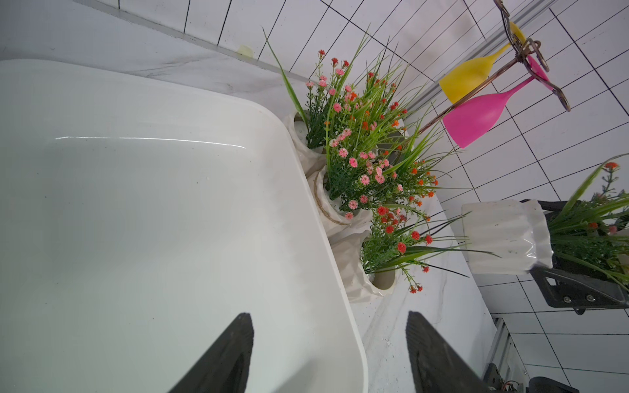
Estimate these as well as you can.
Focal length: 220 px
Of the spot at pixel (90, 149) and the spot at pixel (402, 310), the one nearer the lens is the spot at pixel (90, 149).
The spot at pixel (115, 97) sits 20 centimetres from the camera.
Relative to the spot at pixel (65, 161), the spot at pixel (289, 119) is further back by 10 centimetres.
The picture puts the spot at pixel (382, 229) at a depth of 27 centimetres.
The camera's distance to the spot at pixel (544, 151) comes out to 59 centimetres.
